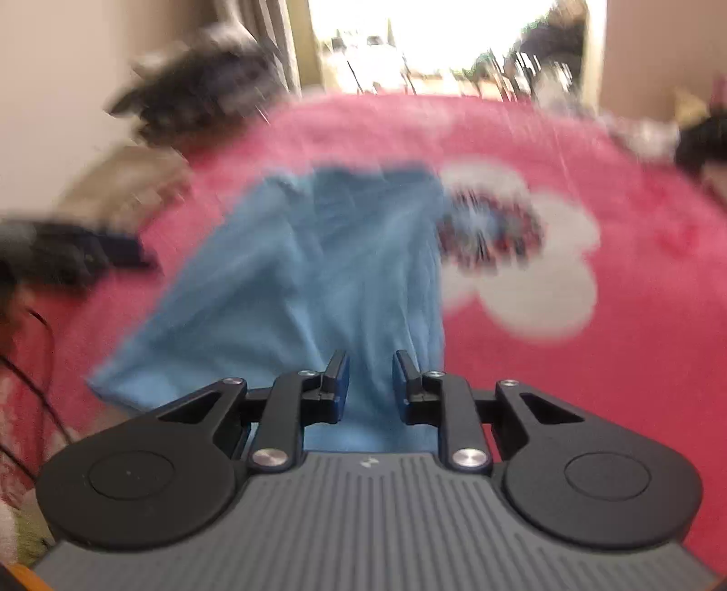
1. Tell me the distance from the viewpoint to pixel (x=485, y=403). Use centimetres.
8.3
2. Tell me the distance from the camera to pixel (x=125, y=107). Use centimetres.
44.0
3. Tell me the distance from the camera to pixel (x=153, y=201). Use centimetres.
35.4
4. What is the true 3D distance from pixel (x=125, y=107) to pixel (x=604, y=257) in centimetres?
75.1
5. Camera-to-pixel (x=123, y=106) range in centimetres?
44.0
